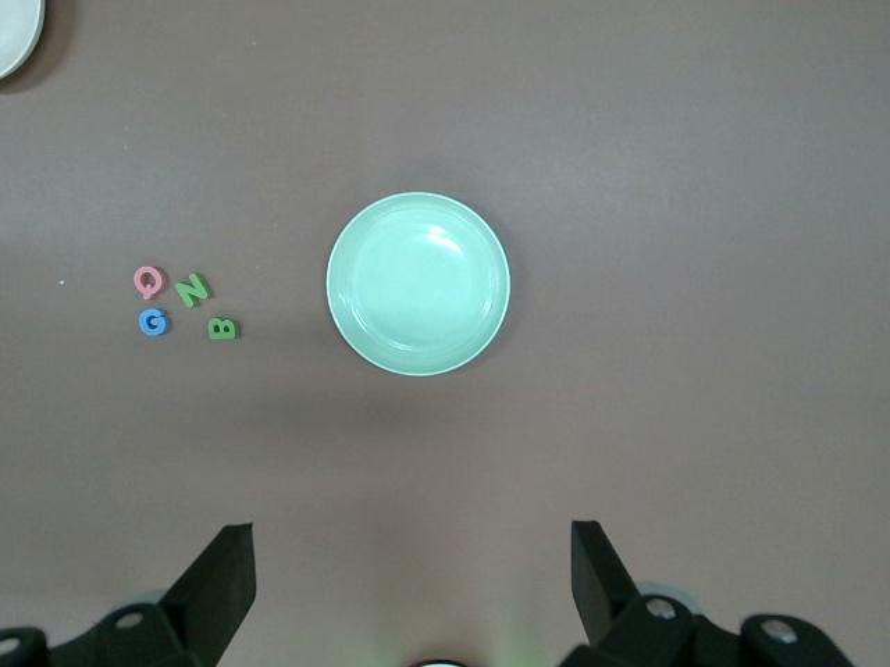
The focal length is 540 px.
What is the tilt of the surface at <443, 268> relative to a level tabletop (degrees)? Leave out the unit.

1

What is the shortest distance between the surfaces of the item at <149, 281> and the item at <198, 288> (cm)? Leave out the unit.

1.4

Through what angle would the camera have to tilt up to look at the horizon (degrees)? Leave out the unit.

80

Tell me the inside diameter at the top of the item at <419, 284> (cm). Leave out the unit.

18.6

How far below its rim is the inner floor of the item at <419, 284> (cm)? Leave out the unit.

2.1

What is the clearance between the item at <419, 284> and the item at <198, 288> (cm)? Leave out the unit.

14.2

